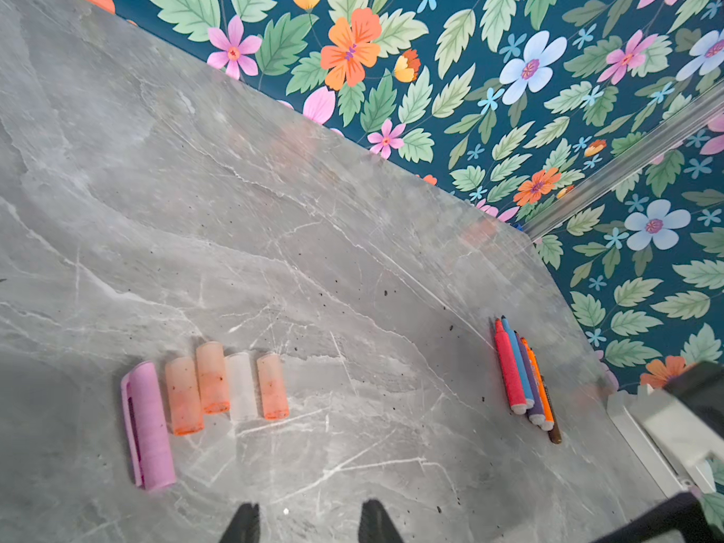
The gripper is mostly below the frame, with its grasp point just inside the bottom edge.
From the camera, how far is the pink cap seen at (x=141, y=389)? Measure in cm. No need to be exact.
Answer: 17 centimetres
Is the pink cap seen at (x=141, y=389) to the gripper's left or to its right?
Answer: Left
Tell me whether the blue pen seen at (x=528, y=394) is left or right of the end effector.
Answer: Right
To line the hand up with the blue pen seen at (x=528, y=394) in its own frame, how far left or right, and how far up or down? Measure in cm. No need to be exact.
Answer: 25 centimetres to the right, 16 centimetres down
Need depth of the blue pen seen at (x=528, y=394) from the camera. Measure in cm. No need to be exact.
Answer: 39 centimetres
